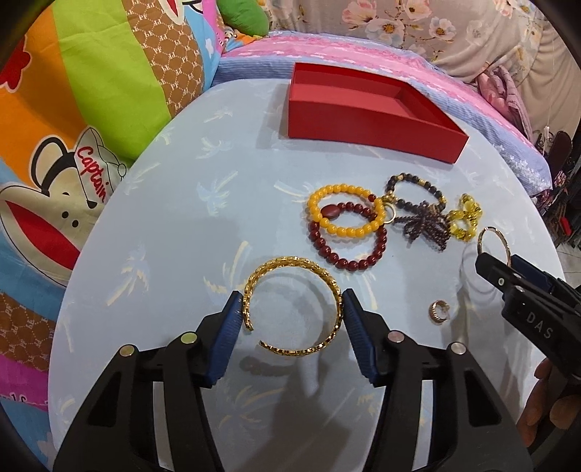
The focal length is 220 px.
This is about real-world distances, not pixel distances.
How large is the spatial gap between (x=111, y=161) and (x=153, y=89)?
4.88 inches

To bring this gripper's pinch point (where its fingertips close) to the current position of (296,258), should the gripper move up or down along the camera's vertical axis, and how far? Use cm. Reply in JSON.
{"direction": "up", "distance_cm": 2.1}

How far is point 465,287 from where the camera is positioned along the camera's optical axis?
144 mm

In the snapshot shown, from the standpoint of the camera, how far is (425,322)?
130 mm

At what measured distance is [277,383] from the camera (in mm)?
109

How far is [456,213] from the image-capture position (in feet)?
0.61

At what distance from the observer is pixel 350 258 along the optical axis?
0.16m

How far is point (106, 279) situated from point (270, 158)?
19.5 cm

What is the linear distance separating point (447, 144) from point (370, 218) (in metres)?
0.18

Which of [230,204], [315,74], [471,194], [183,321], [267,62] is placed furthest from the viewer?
[267,62]

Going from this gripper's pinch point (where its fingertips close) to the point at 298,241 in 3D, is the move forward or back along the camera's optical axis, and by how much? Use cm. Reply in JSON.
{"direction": "forward", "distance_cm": 3.4}

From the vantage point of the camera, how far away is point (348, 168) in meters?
0.22

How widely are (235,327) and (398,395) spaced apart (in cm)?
8.2

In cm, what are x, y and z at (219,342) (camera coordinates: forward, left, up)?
(7.7, 2.7, -4.1)

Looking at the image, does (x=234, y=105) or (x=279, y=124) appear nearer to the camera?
(x=279, y=124)

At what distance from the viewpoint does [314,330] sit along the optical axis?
0.13m

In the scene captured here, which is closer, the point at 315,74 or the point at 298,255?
the point at 298,255

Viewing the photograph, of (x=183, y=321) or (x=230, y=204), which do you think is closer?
(x=183, y=321)

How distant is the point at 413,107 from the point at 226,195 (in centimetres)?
39.0

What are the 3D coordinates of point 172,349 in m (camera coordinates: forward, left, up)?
(0.064, 0.042, -0.041)

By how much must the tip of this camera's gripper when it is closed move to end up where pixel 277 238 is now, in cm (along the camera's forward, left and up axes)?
(3.6, 0.9, 3.3)

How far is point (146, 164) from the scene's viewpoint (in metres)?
0.21

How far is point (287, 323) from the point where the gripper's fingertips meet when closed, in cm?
1.9

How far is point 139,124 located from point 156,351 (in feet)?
1.00

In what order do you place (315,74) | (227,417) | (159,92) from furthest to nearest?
(315,74) > (159,92) > (227,417)

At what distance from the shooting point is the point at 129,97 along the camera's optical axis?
19.8 cm

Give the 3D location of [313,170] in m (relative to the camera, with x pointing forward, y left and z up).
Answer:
(0.212, -0.022, 0.064)
